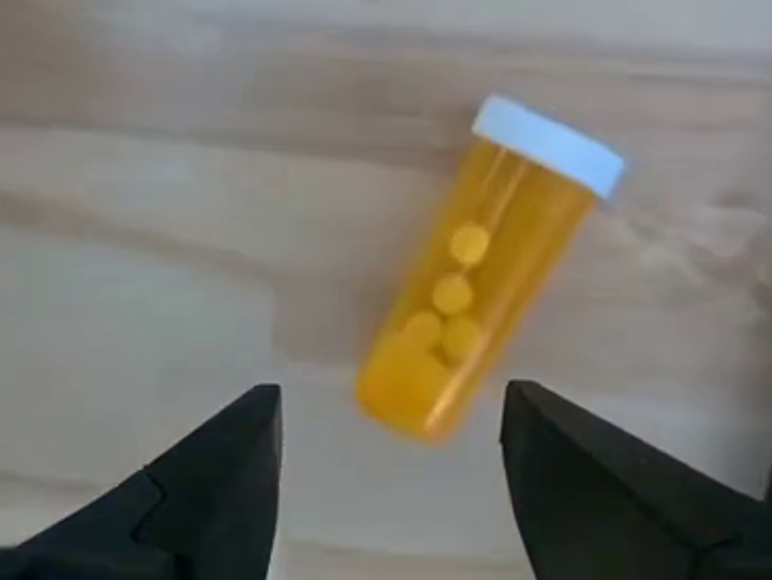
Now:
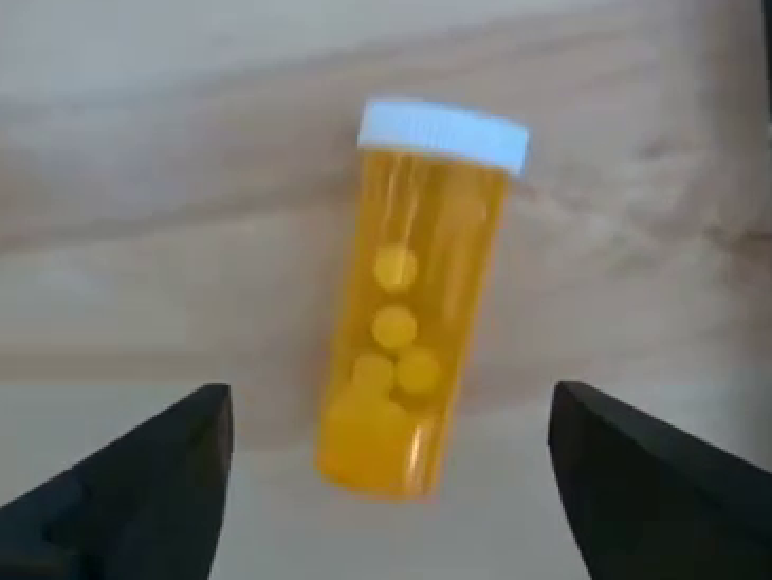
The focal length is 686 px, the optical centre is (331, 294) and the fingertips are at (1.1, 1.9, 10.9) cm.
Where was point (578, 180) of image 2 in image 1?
[653, 211]
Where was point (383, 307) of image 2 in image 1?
[448, 276]
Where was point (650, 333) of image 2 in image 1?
[672, 358]
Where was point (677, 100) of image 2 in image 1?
[765, 163]
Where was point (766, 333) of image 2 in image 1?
out of view
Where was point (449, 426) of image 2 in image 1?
[477, 389]
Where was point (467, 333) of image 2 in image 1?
[515, 317]
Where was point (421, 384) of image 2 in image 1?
[462, 348]
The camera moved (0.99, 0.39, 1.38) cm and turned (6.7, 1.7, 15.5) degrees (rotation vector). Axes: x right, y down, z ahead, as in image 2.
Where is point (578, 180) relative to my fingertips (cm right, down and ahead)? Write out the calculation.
Match in image 1: (653, 211)
Lens distortion: small
Corrected for the turn = (653, 211) rotated by (-6.7, -1.7, -15.5) degrees = (602, 213)
Parallax in y = 213 − 180 = 33 px
Pixels from centre = 213 − 294 = -81 px
Depth = (focal length × move down − pixels from centre × move ahead) / parallax = (686 × 0.39 − (-81) × 1.38) / 33 = (267.54 − (-111.78)) / 33 = 379.32 / 33 = 11.5 cm
Right of the camera = (x − centre x) × depth / focal length = (578 − 331) × 11.5 / 686 = 4.1 cm
Down from the camera = (y − centre y) × depth / focal length = (180 − 294) × 11.5 / 686 = -1.9 cm
Offset = (right, down, depth) − fingertips = (4.1, -1.9, 11.5) − (1.1, 1.9, 10.9) = (3.0, -3.8, 0.6) cm
Between the fingers? no
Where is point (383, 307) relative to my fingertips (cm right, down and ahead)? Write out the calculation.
Match in image 1: (448, 276)
Lens distortion: small
Corrected for the turn = (448, 276) rotated by (-6.7, -1.7, -15.5) degrees = (429, 327)
Parallax in x = 429 − 383 = 46 px
Pixels from centre = 429 − 331 = 98 px
Depth = (focal length × move right − pixels from centre × move ahead) / parallax = (686 × 0.99 − 98 × 1.38) / 46 = (679.14 − 135.24) / 46 = 543.9 / 46 = 11.8 cm
Right of the camera = (x − centre x) × depth / focal length = (383 − 331) × 11.8 / 686 = 0.9 cm
Down from the camera = (y − centre y) × depth / focal length = (307 − 294) × 11.8 / 686 = 0.2 cm
Offset = (right, down, depth) − fingertips = (0.9, 0.2, 11.8) − (1.1, 1.9, 10.9) = (-0.2, -1.7, 0.9) cm
Between the fingers? maybe
